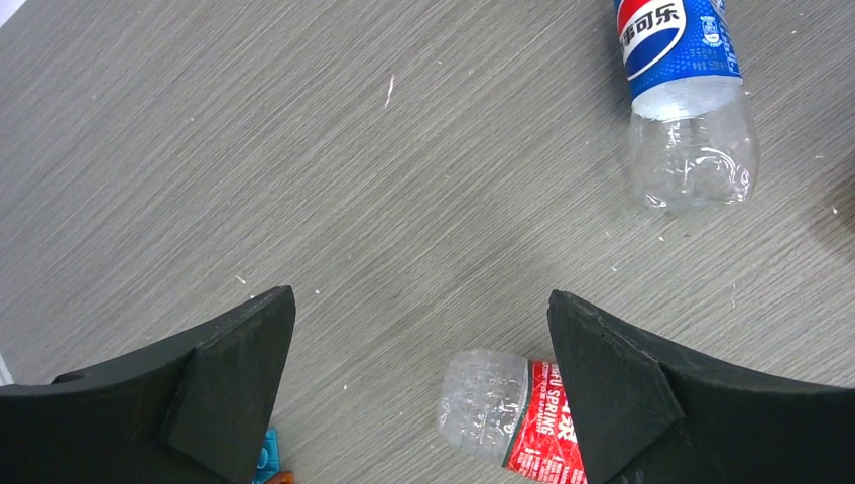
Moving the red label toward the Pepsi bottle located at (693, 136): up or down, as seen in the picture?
up
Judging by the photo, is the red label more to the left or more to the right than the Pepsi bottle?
left
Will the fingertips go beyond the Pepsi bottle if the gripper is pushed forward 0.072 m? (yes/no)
No.
